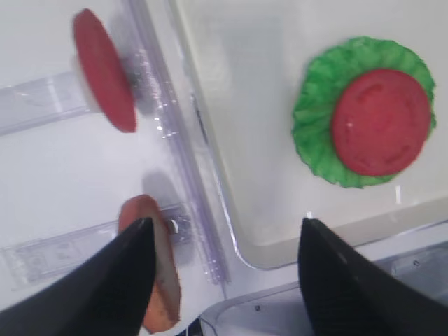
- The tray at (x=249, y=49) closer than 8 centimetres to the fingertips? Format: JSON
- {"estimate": false}
